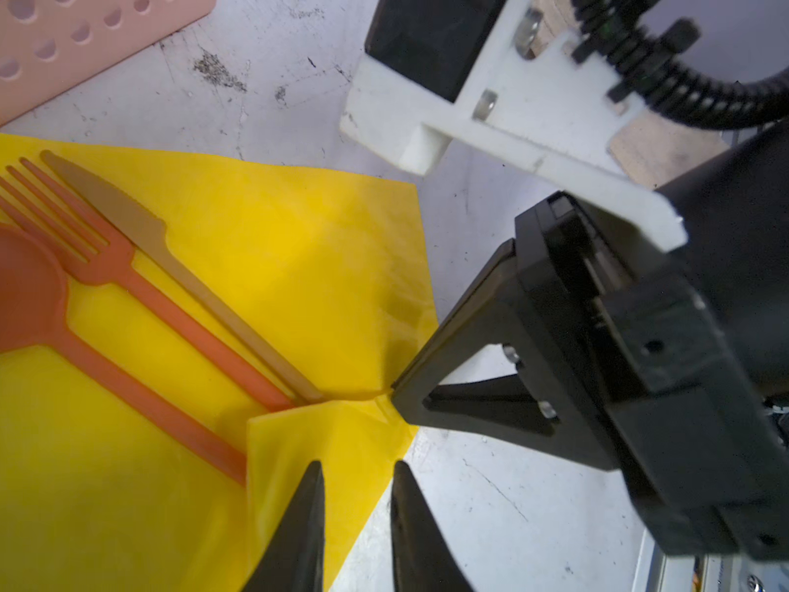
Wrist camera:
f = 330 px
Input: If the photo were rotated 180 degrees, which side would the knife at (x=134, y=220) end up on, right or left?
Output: right
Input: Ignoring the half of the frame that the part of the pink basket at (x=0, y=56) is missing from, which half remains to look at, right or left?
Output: left
